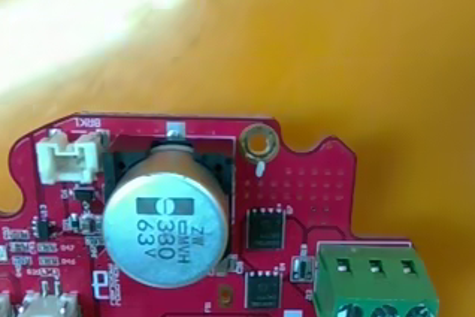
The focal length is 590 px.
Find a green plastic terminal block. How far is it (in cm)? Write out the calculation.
Location: (375, 290)
Endpoints: (314, 287), (435, 291)
Apparent size = sqrt((435 - 314)^2 + (291 - 287)^2) = 121 px
Actual size ≈ 1.9 cm
Distance from the camera = focal length * actual size / apparent size = 590 * 1.9 / 121 = 9.3 cm
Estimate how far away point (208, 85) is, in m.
0.107
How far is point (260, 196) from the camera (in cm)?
9.3
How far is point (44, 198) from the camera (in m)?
0.092
